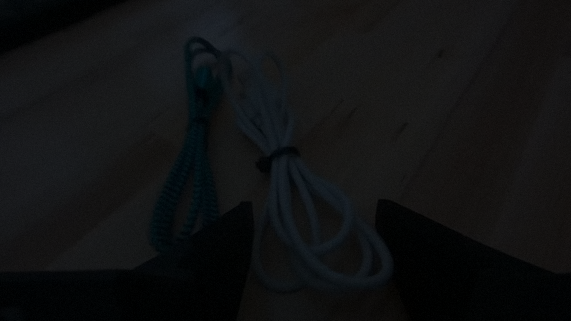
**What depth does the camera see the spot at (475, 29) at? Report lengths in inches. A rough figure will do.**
~8 inches

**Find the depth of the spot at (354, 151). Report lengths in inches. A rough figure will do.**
~5 inches

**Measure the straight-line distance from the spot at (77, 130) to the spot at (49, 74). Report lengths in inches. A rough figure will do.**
~3 inches

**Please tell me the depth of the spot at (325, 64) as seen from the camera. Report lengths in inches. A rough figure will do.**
~7 inches

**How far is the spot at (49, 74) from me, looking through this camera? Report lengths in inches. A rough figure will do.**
~8 inches

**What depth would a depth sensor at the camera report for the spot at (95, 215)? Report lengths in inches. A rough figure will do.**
~5 inches

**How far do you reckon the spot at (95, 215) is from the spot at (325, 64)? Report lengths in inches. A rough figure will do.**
~6 inches

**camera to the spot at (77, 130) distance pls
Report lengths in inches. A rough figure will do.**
~7 inches

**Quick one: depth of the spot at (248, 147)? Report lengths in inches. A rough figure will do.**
~6 inches

